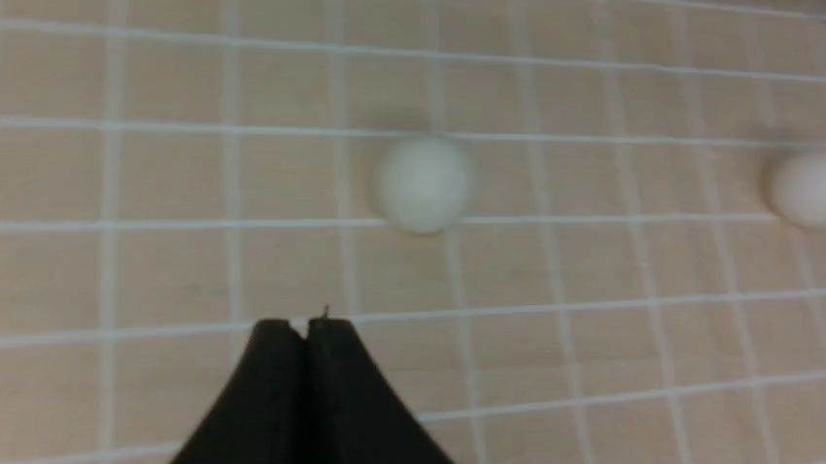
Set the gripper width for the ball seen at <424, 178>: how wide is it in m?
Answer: Maybe 0.043 m.
